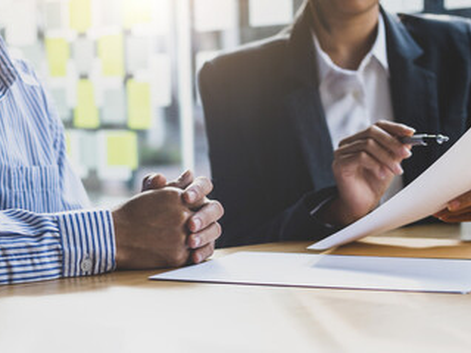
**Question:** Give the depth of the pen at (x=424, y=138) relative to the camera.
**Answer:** 115.4 cm from the camera.

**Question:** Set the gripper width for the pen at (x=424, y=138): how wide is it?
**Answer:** roughly 1.0 cm

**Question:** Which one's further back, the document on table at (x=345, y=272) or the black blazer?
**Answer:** The black blazer is more distant.

